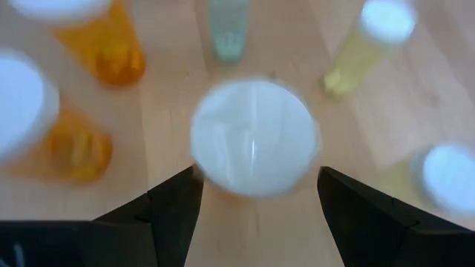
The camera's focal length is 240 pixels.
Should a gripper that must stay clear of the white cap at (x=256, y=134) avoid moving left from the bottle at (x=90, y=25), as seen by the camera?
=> No.
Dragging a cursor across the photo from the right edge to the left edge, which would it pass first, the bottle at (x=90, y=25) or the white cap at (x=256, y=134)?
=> The white cap.
